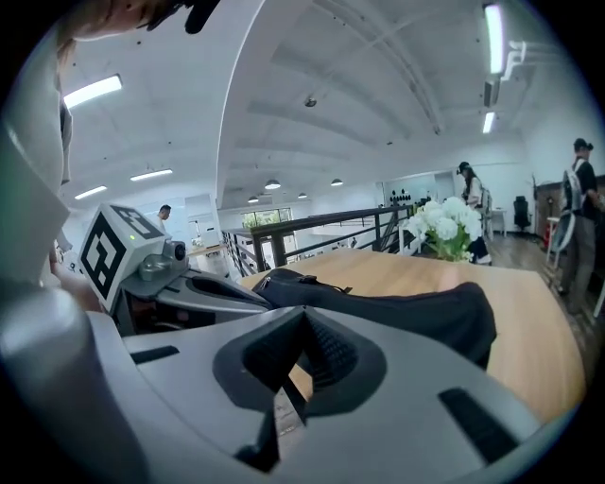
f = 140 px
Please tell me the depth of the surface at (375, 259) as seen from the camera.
0.7 m from the camera.
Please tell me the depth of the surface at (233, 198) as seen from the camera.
5.6 m from the camera.
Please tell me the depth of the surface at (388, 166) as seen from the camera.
4.8 m from the camera.
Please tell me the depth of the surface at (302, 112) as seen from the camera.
2.8 m from the camera.
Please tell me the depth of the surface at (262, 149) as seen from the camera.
3.9 m from the camera.
